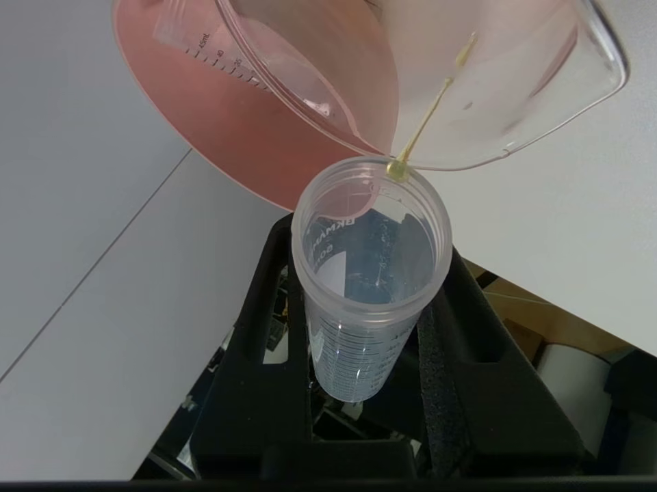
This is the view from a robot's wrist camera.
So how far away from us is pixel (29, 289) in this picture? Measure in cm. The depth is 33.1 centimeters.
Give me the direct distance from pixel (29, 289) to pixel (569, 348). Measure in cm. Approximately 226.0 centimeters.
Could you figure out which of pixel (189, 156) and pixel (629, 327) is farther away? Pixel (189, 156) is the more distant one.
